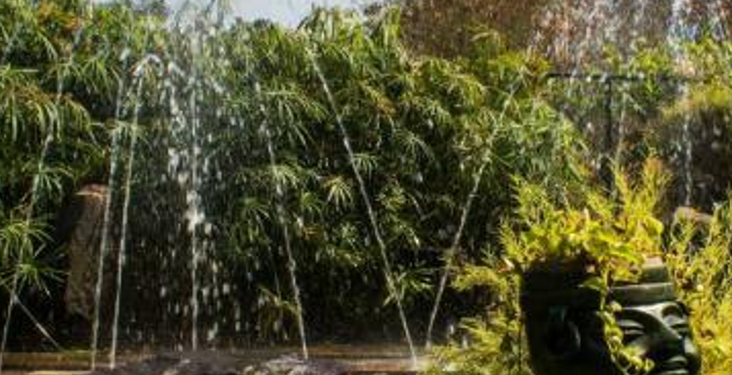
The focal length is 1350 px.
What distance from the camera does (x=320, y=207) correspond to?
35.5 feet

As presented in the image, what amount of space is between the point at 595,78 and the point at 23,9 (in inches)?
202

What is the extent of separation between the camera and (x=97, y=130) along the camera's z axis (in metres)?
11.0

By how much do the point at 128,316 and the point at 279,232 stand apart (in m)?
1.37

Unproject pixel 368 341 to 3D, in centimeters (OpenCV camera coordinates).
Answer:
(2, 119, 1049)

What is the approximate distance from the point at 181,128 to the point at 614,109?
4.40 meters

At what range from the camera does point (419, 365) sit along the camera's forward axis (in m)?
8.53

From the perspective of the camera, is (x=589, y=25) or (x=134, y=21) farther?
(x=589, y=25)

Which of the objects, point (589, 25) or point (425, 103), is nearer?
point (425, 103)

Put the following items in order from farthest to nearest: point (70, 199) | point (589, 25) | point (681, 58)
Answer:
1. point (589, 25)
2. point (681, 58)
3. point (70, 199)

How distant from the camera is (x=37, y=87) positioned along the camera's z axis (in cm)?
1097

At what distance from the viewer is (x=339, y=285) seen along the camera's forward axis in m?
10.9

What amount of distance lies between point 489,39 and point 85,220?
14.2ft

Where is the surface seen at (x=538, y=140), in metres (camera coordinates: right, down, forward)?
(1.47, -0.40, 11.46)

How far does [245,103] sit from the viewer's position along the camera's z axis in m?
11.2

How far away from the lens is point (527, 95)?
11.9m

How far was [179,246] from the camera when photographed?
11116 mm

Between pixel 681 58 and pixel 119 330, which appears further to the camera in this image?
pixel 681 58

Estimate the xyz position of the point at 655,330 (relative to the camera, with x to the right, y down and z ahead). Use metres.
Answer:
(0.85, 0.42, 3.96)

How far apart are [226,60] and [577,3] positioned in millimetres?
14133

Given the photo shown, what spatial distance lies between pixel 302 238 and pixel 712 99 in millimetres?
4710

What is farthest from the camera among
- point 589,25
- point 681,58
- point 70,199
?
point 589,25

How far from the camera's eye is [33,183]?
34.2 feet
